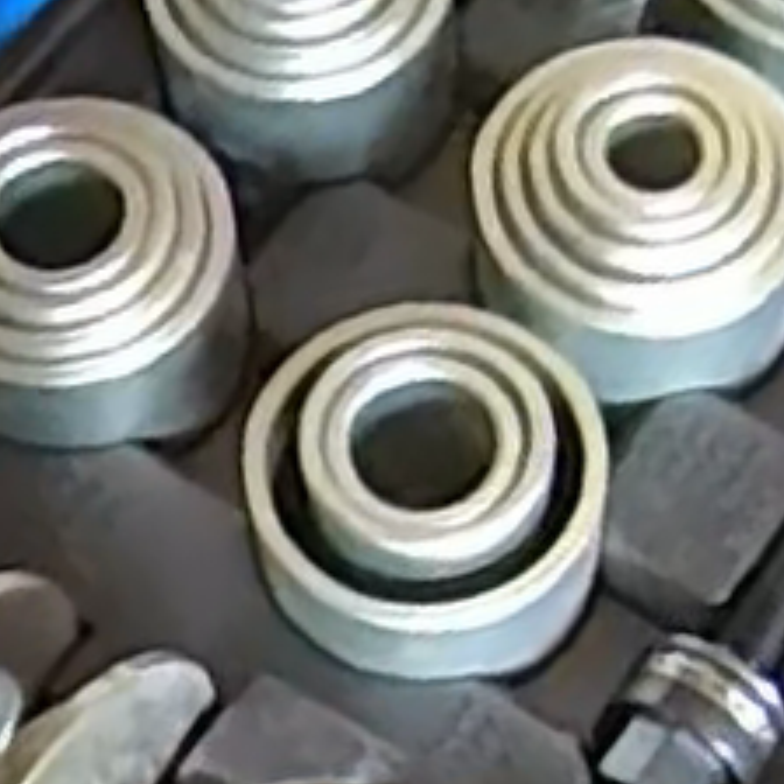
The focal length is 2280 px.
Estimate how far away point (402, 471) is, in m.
0.476
